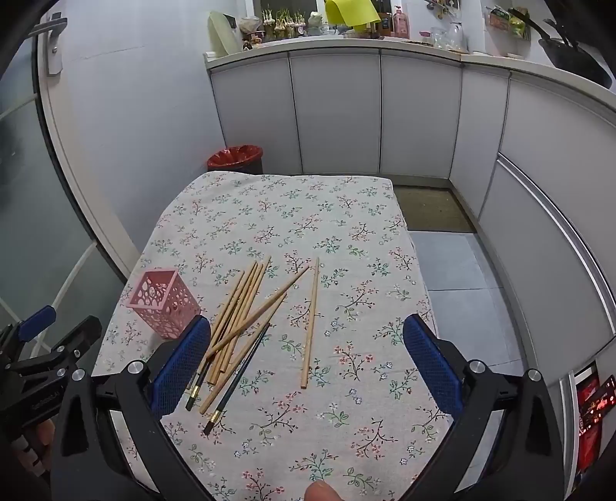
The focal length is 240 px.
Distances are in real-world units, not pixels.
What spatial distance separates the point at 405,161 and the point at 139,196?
45.57 inches

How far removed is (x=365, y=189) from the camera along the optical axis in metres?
0.59

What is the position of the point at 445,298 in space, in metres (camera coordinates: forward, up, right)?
(0.688, -0.155, 0.459)

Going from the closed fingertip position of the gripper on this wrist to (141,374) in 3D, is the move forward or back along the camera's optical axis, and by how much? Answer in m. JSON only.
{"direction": "back", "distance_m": 0.073}

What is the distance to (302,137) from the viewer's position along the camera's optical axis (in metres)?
1.05

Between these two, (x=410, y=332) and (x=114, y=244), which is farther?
(x=114, y=244)

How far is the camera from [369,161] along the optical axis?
1.10 m

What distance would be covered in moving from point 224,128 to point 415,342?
126.5 centimetres

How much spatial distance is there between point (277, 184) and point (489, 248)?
820 millimetres

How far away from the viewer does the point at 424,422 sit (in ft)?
0.69

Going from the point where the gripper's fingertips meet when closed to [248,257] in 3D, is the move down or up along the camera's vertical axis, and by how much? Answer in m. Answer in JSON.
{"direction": "up", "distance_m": 0.026}

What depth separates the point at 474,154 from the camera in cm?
77.3

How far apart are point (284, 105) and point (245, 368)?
1061 mm

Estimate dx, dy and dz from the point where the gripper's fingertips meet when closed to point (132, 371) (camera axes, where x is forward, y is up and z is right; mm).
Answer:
(-73, -4, -61)

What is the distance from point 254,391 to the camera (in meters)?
0.27

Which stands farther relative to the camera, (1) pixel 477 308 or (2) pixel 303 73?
(2) pixel 303 73

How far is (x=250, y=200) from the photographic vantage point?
604 millimetres

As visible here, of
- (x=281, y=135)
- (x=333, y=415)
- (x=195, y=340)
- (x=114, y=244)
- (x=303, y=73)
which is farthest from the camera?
(x=281, y=135)

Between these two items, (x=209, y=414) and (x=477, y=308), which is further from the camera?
(x=477, y=308)

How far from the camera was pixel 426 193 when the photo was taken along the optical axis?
1126 millimetres

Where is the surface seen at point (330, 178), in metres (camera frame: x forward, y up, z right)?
(0.646, 0.207, 0.063)

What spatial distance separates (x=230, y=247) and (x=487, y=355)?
776mm

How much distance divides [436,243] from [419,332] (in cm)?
91.3

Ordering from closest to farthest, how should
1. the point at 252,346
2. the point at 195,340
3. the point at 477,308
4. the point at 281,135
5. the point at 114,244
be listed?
the point at 195,340
the point at 252,346
the point at 114,244
the point at 477,308
the point at 281,135

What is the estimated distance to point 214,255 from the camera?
0.47m

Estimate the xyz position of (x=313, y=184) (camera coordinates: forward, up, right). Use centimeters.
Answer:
(62.3, 18.2, 1.6)

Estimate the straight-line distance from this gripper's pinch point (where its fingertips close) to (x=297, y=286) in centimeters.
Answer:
27.1
